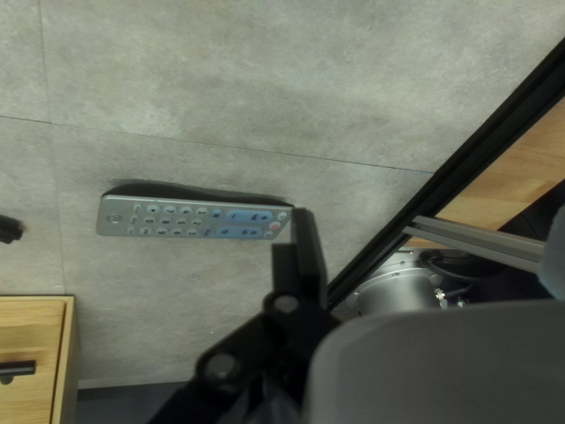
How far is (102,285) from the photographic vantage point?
17.12 inches

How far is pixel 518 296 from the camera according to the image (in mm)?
467

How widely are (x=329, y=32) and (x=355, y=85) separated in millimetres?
45

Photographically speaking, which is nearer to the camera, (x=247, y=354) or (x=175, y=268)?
(x=247, y=354)

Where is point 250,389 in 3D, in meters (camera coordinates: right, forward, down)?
(-0.008, 0.099, 0.042)

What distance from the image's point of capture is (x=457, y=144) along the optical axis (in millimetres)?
344

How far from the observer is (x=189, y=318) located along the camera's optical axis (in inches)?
21.44

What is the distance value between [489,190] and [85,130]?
14.13 inches

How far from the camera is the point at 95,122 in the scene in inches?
10.40

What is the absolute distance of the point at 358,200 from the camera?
15.23 inches

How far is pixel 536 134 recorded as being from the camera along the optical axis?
0.354 metres

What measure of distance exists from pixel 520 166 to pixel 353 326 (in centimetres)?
37.1

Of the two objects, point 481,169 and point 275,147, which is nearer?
point 275,147

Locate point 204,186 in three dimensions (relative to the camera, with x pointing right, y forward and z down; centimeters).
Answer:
(-6.2, 33.4, -2.0)

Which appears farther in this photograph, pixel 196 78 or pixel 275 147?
pixel 275 147

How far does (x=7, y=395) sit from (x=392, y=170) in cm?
38.0

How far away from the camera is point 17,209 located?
31.7cm

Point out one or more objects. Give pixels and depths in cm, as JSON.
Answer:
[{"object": "remote control", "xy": [193, 217], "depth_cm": 32.2}]
